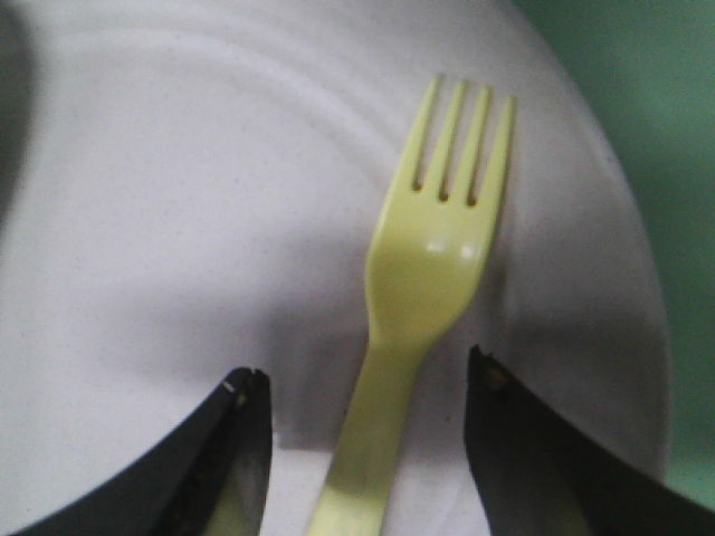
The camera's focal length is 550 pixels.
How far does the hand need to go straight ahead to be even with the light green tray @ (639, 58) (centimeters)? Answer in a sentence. Counting only the direction the gripper points, the light green tray @ (639, 58) is ahead of the jaw tips by 2.6 cm.
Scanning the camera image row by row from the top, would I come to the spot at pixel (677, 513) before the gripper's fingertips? No.
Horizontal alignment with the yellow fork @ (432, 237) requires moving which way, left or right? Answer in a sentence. Measured against the claw, the yellow fork @ (432, 237) lies right.
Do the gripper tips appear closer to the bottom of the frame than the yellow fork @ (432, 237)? Yes.
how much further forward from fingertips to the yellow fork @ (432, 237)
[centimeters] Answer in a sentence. Along where the gripper points, the separation between its tips and the yellow fork @ (432, 237) is 1.4 cm.
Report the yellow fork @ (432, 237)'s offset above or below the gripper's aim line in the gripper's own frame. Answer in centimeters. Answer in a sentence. For the arm to point straight at the yellow fork @ (432, 237), its up/down shift in the gripper's frame is 3.3 cm up.
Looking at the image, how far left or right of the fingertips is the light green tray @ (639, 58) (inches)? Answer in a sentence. The left-right offset of the light green tray @ (639, 58) with respect to the end effector is 2.2 in right.
